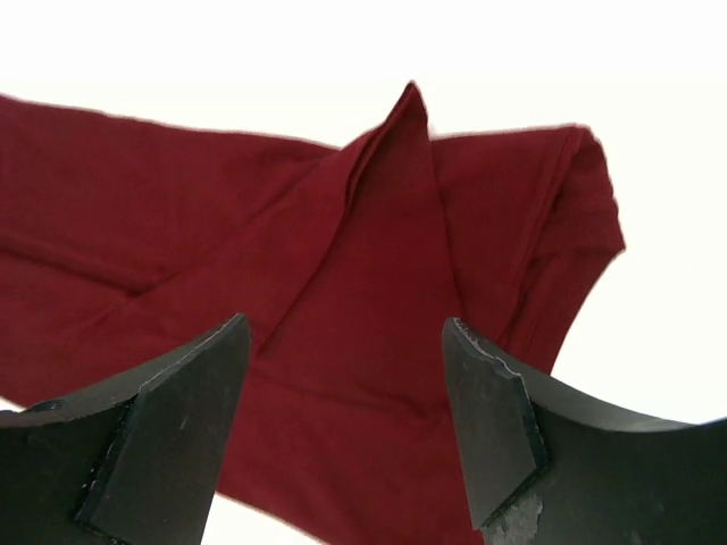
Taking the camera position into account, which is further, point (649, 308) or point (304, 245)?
point (304, 245)

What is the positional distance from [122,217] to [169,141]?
0.217 feet

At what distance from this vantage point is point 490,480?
3.84 inches

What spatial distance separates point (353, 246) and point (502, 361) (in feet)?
0.514

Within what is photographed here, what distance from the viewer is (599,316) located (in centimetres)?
22.0

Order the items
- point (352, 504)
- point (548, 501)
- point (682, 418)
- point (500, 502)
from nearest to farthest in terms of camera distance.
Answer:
point (548, 501), point (500, 502), point (682, 418), point (352, 504)

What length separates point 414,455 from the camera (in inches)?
9.81

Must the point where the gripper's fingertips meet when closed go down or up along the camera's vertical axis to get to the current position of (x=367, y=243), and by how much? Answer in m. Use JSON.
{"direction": "up", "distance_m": 0.037}

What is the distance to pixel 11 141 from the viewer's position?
0.337 m

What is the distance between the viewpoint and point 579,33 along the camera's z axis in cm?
21.5

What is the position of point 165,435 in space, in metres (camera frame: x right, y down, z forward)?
(-0.039, 0.031, 0.088)

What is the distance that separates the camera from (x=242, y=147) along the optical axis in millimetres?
270

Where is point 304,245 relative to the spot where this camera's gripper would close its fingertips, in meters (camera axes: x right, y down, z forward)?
(-0.027, -0.036, 0.105)

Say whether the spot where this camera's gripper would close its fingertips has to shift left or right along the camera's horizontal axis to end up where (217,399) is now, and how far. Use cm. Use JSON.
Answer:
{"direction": "left", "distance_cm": 3.3}

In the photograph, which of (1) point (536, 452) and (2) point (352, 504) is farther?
(2) point (352, 504)

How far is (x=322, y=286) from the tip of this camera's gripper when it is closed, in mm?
112

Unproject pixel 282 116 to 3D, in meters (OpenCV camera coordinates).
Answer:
(-0.049, -0.098, 0.266)

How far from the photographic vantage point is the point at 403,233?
9.48 inches

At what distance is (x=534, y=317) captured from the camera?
0.746 ft

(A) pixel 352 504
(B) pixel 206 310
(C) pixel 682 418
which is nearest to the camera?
(C) pixel 682 418

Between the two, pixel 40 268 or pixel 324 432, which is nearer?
pixel 324 432

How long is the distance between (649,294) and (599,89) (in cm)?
10.2

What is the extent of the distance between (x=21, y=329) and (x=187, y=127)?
0.215m

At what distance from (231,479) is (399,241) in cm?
18.3

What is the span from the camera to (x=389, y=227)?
243mm

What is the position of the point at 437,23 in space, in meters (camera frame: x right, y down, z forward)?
(0.039, -0.137, 0.235)

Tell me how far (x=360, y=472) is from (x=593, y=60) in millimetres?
250
